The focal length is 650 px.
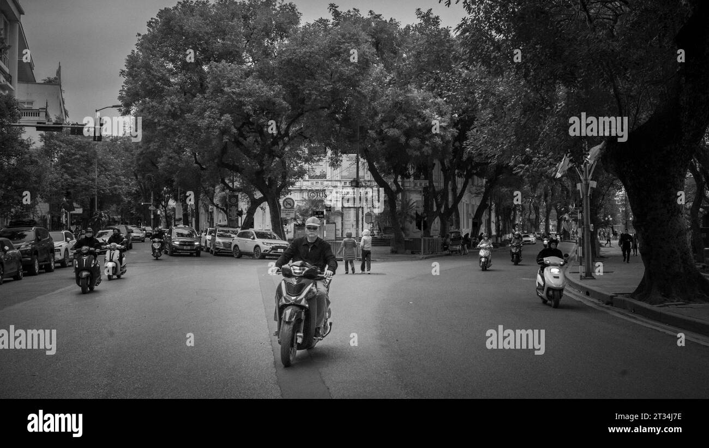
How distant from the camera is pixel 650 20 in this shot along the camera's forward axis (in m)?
12.8

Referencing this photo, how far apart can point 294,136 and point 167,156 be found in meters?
9.12

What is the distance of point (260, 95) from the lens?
3181 centimetres

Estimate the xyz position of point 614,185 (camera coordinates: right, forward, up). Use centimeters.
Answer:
(1427, 3562, 212)

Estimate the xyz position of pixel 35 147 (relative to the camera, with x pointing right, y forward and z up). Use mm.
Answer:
(-23573, 48062, 5687)

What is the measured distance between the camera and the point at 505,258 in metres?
39.2

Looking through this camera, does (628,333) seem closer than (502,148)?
Yes

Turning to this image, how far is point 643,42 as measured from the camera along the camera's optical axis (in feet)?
43.8

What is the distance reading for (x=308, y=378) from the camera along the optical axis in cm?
639

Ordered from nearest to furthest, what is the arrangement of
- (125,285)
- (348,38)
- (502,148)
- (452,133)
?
(125,285)
(502,148)
(348,38)
(452,133)

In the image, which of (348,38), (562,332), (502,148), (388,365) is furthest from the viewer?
(348,38)

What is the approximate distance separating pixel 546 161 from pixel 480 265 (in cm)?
552

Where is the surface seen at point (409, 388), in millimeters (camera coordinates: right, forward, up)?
(499, 5918, -1495)

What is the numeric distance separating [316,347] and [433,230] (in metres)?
49.4

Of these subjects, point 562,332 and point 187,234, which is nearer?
point 562,332

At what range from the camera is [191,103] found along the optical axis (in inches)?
1336

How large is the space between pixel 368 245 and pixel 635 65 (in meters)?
13.2

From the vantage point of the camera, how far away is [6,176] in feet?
86.7

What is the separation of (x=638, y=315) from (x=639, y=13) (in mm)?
5967

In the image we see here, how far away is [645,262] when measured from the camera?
1340cm

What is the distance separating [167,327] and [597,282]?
43.7 ft

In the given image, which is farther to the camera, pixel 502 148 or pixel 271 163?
pixel 271 163

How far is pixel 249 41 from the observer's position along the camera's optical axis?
1400 inches
